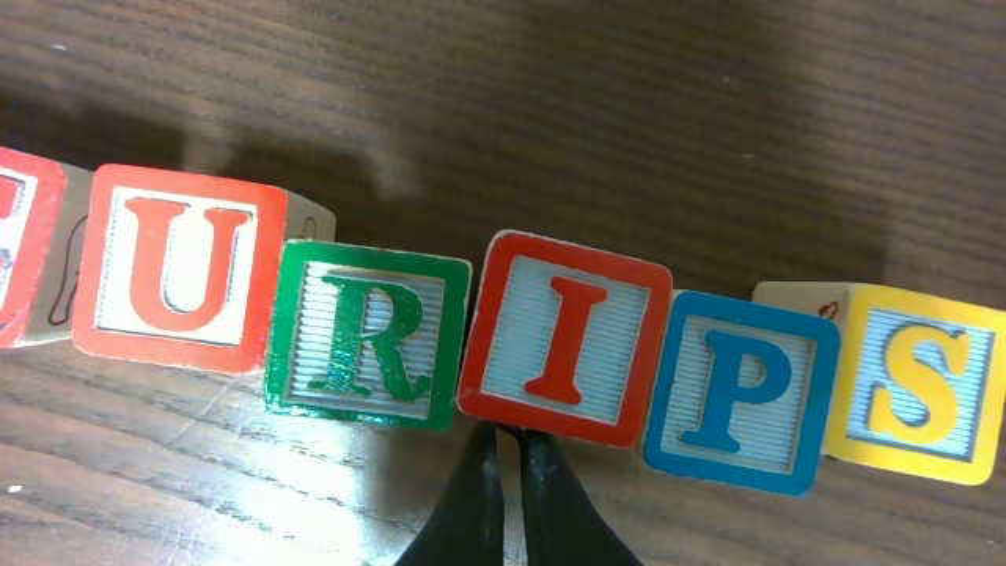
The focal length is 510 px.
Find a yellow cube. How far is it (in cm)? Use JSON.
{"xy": [920, 384], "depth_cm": 8.4}
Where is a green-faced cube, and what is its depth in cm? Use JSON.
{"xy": [371, 304], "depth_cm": 8.1}
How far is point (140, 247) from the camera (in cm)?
7.8
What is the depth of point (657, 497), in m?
0.112
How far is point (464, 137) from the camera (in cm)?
11.1
